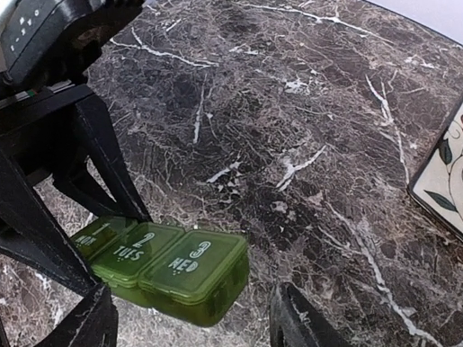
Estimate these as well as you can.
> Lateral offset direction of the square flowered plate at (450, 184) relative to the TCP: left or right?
That's right.
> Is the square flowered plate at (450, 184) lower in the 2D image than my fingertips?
No.
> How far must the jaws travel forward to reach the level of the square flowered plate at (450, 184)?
About 122 mm along the axis.
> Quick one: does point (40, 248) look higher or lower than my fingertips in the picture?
Point (40, 248) is higher in the picture.
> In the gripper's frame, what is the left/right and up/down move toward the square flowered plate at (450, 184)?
You'd move 245 mm to the right and 45 mm down.
